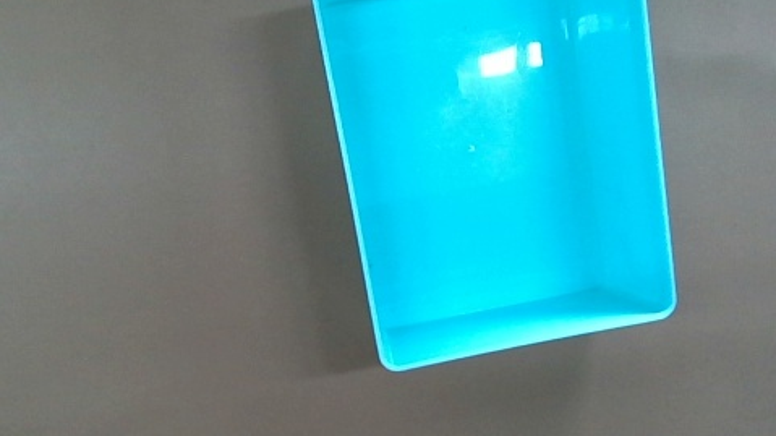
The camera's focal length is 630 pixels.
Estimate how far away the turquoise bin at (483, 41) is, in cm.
50.2
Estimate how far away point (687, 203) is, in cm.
58.2
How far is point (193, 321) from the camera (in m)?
0.597
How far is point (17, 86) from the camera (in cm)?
56.0
